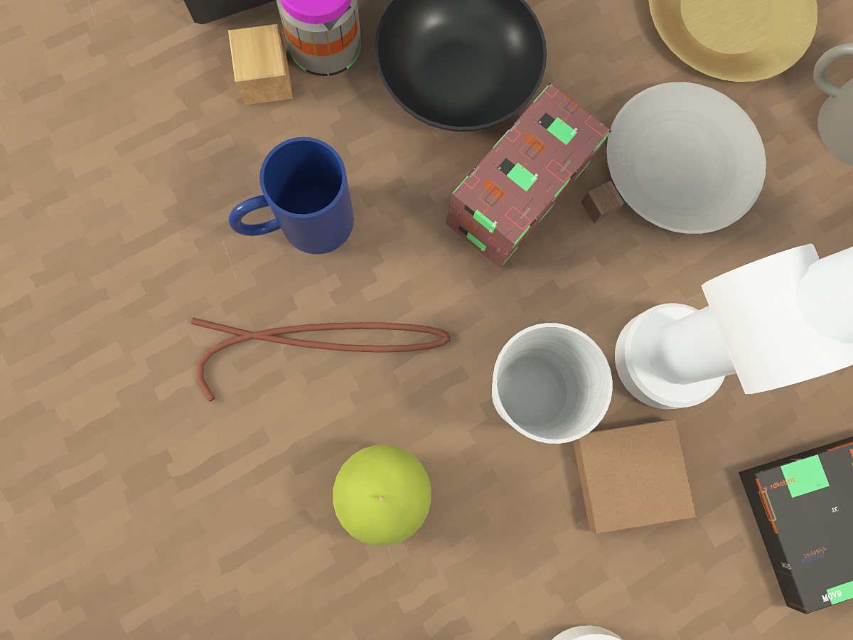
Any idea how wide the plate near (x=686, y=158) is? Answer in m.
approximately 0.15 m
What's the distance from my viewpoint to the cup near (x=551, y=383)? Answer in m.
approximately 0.60 m
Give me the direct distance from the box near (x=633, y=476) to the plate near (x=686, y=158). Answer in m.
approximately 0.30 m
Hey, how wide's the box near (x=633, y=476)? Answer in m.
approximately 0.09 m
